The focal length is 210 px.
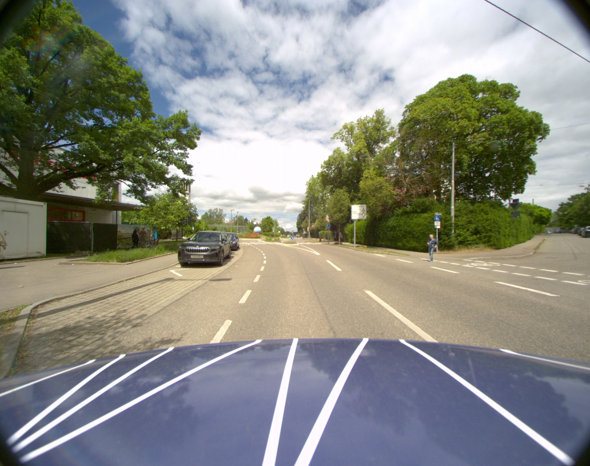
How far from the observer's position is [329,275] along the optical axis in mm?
7870

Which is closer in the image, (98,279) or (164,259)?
(98,279)

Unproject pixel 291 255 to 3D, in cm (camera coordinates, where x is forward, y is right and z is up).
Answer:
(1495, -37, -146)

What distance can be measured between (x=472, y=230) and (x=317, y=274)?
47.8 ft

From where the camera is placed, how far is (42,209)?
10667mm

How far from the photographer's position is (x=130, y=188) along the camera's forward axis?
1565 centimetres

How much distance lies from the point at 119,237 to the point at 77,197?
11.4 meters

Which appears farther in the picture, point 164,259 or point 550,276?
point 164,259

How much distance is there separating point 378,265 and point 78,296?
10948mm

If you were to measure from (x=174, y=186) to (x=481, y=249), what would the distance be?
23985 millimetres

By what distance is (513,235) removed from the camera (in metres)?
19.2

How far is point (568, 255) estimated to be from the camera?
1335cm

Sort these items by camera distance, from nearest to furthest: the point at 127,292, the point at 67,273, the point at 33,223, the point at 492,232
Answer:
the point at 127,292 → the point at 67,273 → the point at 33,223 → the point at 492,232

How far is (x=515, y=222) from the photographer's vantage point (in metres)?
19.6

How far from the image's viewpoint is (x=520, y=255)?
1338cm

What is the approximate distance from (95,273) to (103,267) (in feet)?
3.85

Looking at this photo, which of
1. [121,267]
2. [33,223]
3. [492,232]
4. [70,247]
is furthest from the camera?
[492,232]

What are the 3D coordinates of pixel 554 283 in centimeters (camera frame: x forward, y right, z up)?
(696, 868, -162)

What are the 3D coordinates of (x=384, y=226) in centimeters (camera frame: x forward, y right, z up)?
(2237, 957, 92)

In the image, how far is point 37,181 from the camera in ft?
49.6

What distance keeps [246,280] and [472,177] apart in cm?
2431

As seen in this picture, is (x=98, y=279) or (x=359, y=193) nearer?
(x=98, y=279)

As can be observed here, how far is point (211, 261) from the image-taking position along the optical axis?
356 inches
